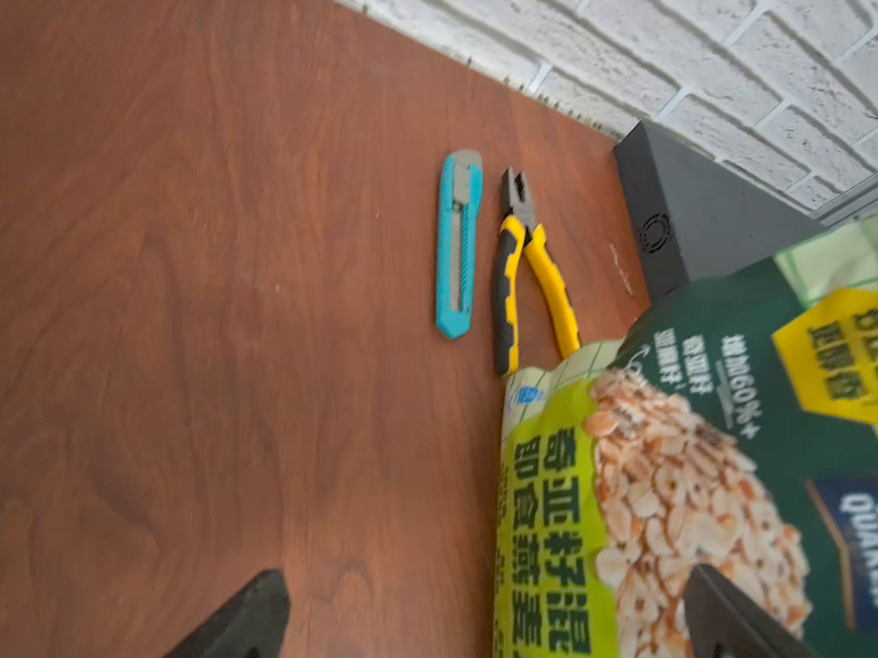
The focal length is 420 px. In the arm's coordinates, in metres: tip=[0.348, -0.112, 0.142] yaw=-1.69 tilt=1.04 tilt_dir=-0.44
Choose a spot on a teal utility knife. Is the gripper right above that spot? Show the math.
Teal utility knife: at (463, 163)
Spot straight below the gripper: (357, 582)
Gap right in the picture ≈ 0.037 m
Gap up in the picture ≈ 0.273 m
Picture right, in the arm's axes = (cos(yaw), sin(yaw)) = (cos(-1.69), sin(-1.69)) = (-0.119, -0.993)
Picture up, in the arm's axes = (-sin(yaw), cos(yaw)) = (0.993, -0.119)
Move = gap right × picture right + gap up × picture up = 0.037 × (-0.119, -0.993) + 0.273 × (0.993, -0.119) = (0.267, -0.069) m
New position = tip + move = (0.348, -0.112) + (0.267, -0.069) = (0.615, -0.181) m
Distance to move = √(0.267² + (-0.069)²) = 0.276 m
Lined up (within 0.02 m)? 0.276 ≥ 0.02, so no
